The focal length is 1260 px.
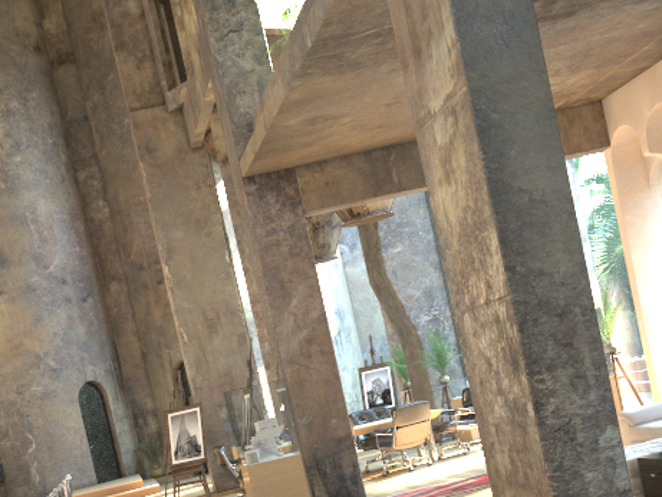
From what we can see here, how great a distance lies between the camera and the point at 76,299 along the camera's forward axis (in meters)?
28.1

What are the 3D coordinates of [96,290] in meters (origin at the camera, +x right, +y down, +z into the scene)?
(-5.34, 0.93, 28.92)

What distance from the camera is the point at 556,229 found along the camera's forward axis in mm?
7020

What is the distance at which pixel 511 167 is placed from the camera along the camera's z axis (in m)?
7.02

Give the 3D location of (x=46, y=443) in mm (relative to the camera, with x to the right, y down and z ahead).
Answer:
(-6157, 4135, 26821)

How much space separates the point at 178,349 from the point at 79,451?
3201mm

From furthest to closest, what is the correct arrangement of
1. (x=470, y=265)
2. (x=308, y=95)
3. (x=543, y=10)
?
(x=308, y=95) → (x=543, y=10) → (x=470, y=265)

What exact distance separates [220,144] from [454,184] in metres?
15.6

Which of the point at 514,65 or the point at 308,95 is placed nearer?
the point at 514,65

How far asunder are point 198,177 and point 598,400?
15253mm

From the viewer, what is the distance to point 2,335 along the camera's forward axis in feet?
88.4

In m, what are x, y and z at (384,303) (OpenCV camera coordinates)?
(0.92, 0.97, 22.41)

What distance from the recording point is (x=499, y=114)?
7050 millimetres

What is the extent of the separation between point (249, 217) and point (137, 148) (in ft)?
24.2

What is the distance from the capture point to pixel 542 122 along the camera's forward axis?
7085 millimetres

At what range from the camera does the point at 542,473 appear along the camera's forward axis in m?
6.90

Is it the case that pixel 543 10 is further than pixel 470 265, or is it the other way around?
pixel 543 10

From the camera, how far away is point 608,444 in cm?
691

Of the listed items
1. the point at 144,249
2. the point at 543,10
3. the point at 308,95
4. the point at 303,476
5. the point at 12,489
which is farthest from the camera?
the point at 144,249

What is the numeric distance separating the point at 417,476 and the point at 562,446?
915 centimetres

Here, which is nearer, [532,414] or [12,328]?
[532,414]

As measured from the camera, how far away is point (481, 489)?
12768mm

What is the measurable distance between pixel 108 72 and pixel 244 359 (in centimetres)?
1019
